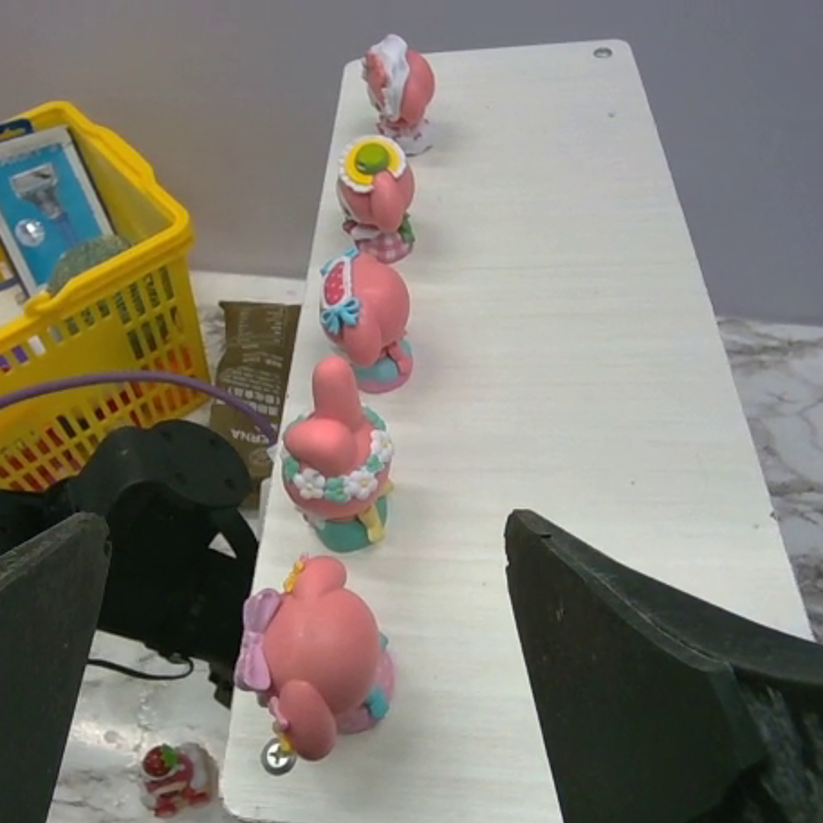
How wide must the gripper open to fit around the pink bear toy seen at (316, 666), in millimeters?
Close to 41 millimeters.
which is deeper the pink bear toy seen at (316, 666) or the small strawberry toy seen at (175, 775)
The small strawberry toy is deeper.
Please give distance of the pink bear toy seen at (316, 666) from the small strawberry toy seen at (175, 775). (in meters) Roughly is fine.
Estimated: 0.39 meters.
